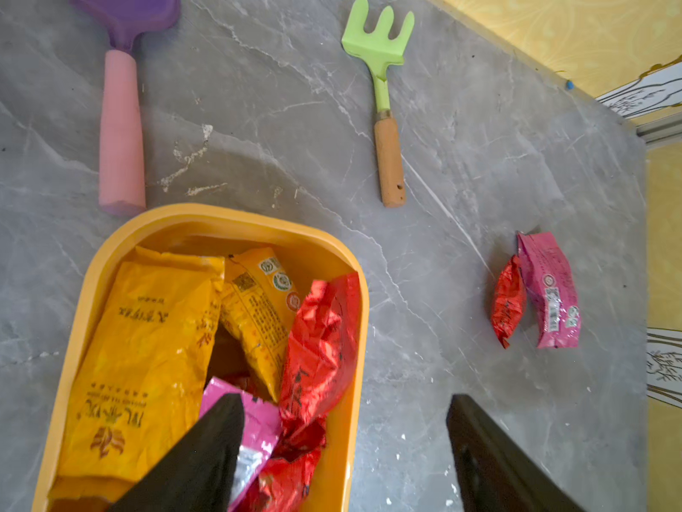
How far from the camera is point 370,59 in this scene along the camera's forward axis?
0.946 feet

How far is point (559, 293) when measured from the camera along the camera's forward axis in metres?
0.346

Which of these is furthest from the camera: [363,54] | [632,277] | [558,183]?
[632,277]

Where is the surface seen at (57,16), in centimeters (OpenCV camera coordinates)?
(-19.4, -15.4, 19.1)

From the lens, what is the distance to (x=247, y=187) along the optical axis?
0.784ft

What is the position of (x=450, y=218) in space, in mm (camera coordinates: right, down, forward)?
(128, -41, 331)

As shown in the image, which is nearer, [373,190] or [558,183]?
[373,190]

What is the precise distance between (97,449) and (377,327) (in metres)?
0.214

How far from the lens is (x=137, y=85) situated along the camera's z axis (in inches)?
7.85

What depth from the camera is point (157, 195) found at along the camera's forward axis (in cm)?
21.2

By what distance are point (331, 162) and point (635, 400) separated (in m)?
0.630

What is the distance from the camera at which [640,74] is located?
45.2 centimetres

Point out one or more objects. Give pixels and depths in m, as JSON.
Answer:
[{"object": "red tea bag", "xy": [507, 305], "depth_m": 0.317}, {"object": "pink-handled purple shovel", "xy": [119, 134], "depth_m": 0.188}, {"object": "pink tea bag", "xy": [550, 287], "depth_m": 0.346}]

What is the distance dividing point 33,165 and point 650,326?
90.4 centimetres

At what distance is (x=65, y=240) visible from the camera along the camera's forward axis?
0.190m

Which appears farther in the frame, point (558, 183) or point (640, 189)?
point (640, 189)

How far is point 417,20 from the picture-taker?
0.324 meters

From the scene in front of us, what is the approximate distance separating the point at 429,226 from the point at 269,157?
0.597ft
